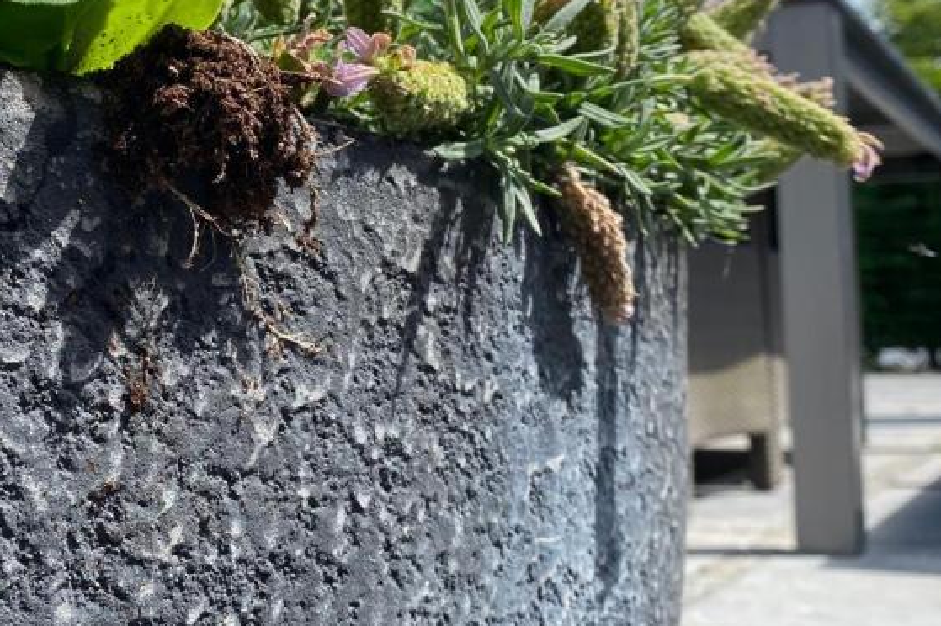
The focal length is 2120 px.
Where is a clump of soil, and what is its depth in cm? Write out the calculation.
Pixel: (206, 127)
Edges: (115, 64), (302, 184)
Apparent size = √((302 - 115)² + (184 - 64)²) = 222 px
Physical size ≈ 5.1 cm
Distance = focal length × physical size / apparent size = 2120 × 5.1 / 222 = 48.7 cm
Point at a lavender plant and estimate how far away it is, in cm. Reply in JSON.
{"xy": [554, 36], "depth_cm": 56.9}
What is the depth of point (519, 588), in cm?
54.3
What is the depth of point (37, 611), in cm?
47.6
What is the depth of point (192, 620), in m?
0.490
